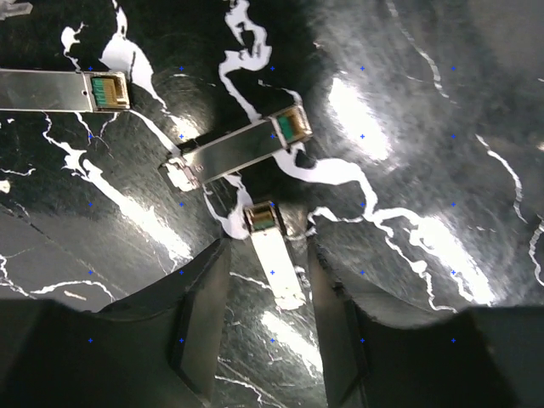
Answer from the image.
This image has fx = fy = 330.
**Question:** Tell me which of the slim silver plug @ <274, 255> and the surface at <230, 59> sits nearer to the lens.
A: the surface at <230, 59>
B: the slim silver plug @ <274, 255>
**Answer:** A

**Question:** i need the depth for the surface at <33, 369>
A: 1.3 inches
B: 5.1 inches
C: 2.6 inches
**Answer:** A

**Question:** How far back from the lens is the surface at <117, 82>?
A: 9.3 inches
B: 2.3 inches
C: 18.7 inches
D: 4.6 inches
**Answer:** D

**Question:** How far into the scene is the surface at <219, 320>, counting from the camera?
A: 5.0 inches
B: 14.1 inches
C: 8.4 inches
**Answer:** A

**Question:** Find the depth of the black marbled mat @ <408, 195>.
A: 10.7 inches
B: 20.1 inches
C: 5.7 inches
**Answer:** C

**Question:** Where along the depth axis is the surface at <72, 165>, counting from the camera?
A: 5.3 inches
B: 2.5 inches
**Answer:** A

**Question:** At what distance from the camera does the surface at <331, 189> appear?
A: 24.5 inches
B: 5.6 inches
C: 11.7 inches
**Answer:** B

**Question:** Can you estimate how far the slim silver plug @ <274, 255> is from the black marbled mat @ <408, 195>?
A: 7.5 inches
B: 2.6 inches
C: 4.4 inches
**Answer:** B

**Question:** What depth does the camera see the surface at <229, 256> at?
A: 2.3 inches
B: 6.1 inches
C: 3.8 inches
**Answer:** B

